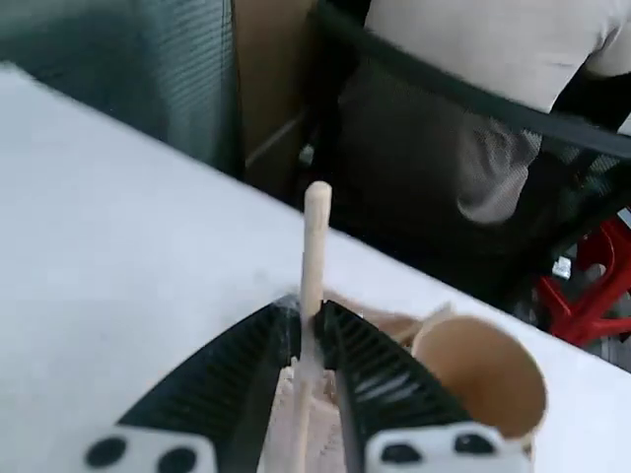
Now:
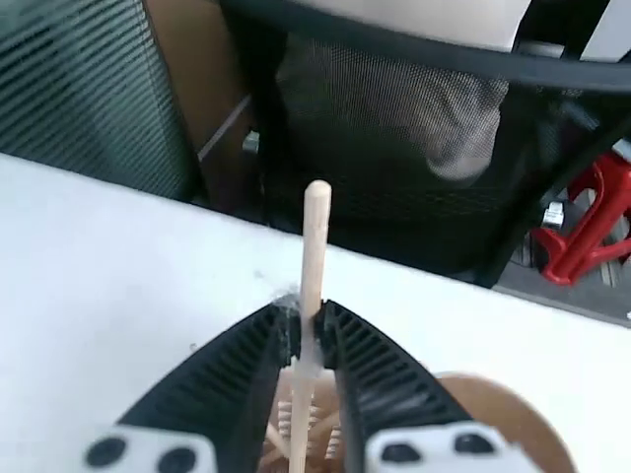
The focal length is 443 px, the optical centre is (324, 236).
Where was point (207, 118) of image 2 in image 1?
[261, 125]
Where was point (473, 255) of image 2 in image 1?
[481, 293]
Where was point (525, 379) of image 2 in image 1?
hidden
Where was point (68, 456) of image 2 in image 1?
on the gripper
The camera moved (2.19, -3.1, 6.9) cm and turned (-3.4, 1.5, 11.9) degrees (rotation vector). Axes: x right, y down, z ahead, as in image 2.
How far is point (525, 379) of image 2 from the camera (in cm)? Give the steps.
Same point in image 1: hidden, so can't triangulate
Depth by eye ≈ 36.5 cm
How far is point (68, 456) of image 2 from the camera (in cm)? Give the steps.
Same point in image 1: it moves with the camera, so can't triangulate
Depth by eye ≈ 7.1 cm
